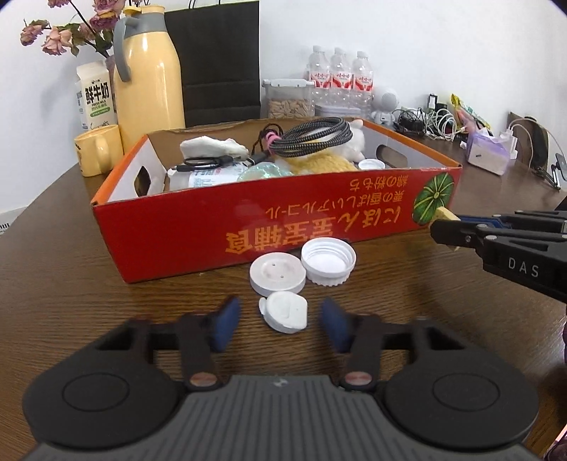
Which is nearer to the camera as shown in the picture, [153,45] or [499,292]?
[499,292]

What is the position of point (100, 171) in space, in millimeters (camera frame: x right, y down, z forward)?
(-328, -120, 387)

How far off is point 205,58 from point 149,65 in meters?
0.171

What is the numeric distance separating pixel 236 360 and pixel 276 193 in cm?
10.8

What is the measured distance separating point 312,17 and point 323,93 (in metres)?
0.234

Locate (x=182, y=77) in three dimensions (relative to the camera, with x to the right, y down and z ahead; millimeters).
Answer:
(-227, -365, 495)

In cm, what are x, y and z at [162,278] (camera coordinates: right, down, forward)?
(-9.3, 3.2, 19.1)

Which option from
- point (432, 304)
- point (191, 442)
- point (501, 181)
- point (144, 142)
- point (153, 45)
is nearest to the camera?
point (191, 442)

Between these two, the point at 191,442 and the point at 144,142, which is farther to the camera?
the point at 144,142

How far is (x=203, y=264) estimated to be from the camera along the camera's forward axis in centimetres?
19.1

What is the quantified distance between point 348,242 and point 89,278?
23.2 cm

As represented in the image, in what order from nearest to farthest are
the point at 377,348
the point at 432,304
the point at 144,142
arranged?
the point at 377,348
the point at 432,304
the point at 144,142

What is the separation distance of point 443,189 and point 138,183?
305mm

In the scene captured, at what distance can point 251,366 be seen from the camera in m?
0.137

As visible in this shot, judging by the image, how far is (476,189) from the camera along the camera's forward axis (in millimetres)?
358

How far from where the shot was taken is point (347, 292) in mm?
183

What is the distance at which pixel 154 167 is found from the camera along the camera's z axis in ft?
1.008

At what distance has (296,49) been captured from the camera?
57.9 cm

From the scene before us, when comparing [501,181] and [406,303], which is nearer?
[406,303]

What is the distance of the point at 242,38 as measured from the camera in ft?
1.506

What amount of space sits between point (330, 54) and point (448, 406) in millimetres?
776

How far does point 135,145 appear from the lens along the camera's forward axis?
0.257 metres

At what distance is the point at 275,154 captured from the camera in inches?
10.58
